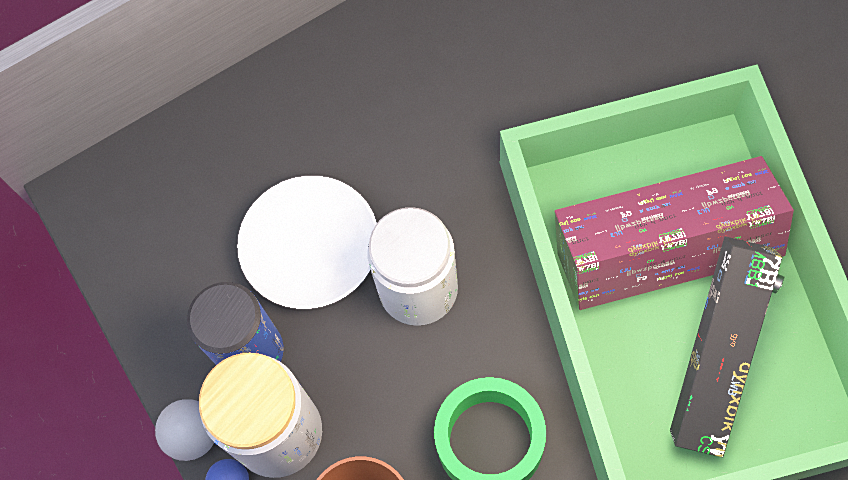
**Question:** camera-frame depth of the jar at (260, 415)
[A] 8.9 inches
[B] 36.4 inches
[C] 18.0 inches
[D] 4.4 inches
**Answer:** [B] 36.4 inches

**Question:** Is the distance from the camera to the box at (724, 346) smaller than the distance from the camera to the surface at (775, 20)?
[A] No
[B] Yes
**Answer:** [B] Yes

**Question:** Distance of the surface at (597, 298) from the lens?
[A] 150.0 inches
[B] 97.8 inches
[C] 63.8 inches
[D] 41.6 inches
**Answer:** [D] 41.6 inches

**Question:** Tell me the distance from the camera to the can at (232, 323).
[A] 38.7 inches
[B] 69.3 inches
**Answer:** [A] 38.7 inches

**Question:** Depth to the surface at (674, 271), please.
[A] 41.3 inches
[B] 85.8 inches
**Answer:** [A] 41.3 inches

